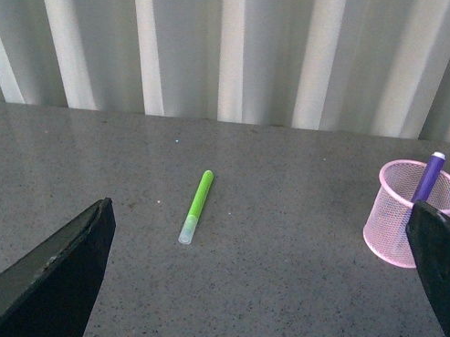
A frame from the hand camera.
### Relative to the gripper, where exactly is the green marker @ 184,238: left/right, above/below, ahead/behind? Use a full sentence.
I can touch the green marker with my fingertips by moving 5.7 cm left, 25.7 cm down and 24.5 cm forward.

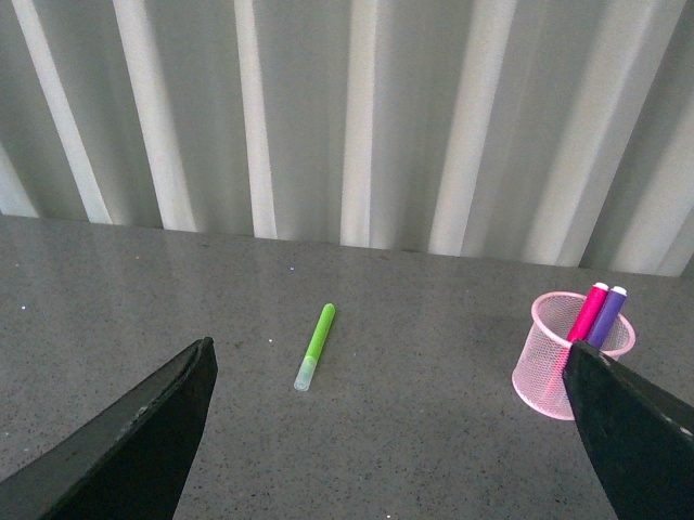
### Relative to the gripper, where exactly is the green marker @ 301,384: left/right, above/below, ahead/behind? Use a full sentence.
I can touch the green marker with my fingertips by moving 5.5 cm left, 25.8 cm down and 24.8 cm forward.

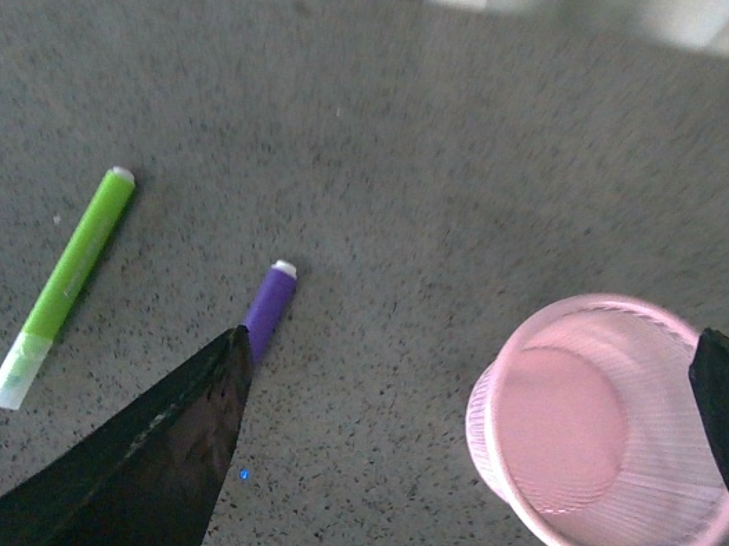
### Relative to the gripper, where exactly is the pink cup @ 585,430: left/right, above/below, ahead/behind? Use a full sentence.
I can touch the pink cup @ 585,430 with my fingertips by moving 7.6 cm right, 15.5 cm down and 11.4 cm forward.

